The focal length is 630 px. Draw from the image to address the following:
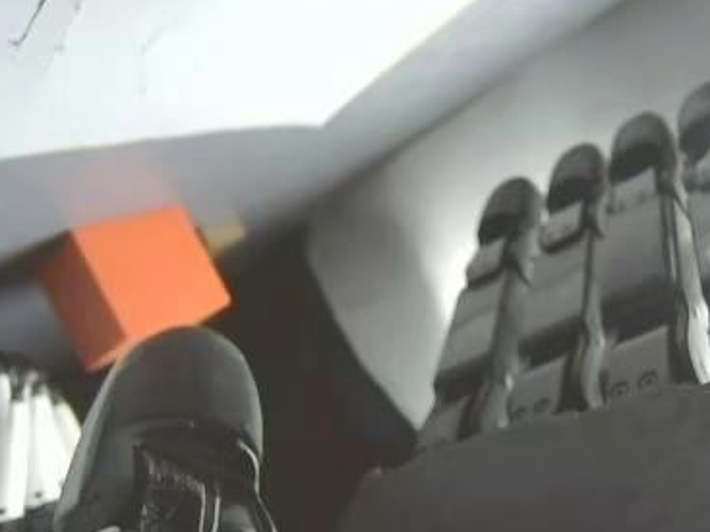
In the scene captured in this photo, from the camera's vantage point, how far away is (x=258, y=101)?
258 mm

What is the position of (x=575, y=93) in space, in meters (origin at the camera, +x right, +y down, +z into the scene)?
(0.129, -0.103, 0.367)

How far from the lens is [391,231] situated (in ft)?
1.654

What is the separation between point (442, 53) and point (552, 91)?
110mm

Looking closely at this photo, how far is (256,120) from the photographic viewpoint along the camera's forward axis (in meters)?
0.278

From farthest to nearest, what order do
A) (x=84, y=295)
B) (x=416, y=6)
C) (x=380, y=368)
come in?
(x=380, y=368)
(x=84, y=295)
(x=416, y=6)

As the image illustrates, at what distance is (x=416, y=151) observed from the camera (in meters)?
0.460

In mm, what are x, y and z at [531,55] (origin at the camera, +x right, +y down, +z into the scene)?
(101, -122, 365)

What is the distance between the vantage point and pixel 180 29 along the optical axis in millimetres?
189

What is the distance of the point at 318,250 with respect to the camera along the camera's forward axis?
1.878ft

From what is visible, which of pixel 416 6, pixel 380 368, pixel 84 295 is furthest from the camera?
pixel 380 368

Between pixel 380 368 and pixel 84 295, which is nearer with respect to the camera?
pixel 84 295

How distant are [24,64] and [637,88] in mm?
291

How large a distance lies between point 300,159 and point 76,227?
11.3 cm

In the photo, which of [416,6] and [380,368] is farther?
[380,368]

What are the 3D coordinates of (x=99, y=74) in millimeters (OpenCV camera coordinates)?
(-67, -51, 196)

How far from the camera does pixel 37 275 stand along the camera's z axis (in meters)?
0.366

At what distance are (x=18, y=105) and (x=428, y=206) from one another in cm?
30.8

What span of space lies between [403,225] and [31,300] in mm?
238

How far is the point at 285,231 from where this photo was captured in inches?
22.57

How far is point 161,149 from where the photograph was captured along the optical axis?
272 millimetres

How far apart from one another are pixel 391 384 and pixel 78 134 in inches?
14.83
